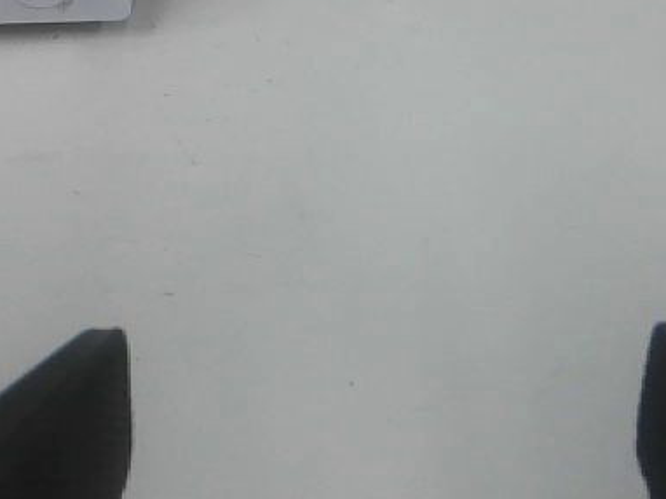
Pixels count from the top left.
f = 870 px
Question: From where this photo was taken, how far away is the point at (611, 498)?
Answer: It's 354 millimetres away.

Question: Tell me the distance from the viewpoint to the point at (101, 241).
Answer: Looks like 437 millimetres.

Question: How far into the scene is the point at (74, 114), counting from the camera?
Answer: It's roughly 488 millimetres from the lens.

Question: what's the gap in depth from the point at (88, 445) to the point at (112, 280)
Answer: The point at (112, 280) is farther by 316 millimetres.

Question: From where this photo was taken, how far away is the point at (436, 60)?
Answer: I'd estimate 508 millimetres.

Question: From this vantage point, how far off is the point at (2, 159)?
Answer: Somewhere near 470 millimetres.

